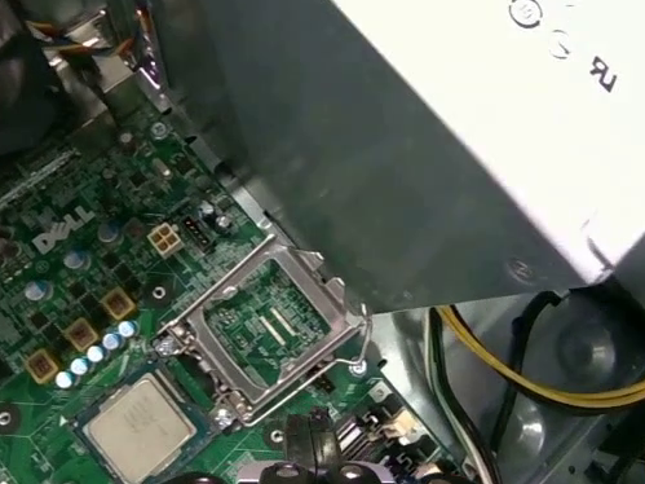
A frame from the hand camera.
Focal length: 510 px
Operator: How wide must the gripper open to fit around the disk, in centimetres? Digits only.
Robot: no disk in this image
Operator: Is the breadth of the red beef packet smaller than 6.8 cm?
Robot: not in this picture
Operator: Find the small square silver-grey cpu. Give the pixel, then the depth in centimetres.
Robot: (138, 429), 19.5 cm
